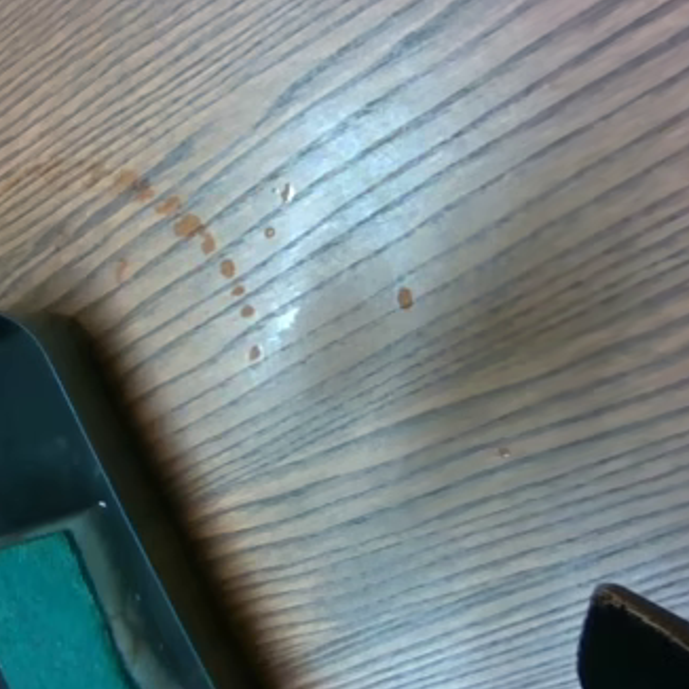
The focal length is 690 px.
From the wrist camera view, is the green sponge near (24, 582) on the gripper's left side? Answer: yes
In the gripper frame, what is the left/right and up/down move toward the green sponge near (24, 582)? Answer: 86 millimeters left, 110 millimeters down
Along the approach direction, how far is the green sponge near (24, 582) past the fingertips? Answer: about 129 millimeters
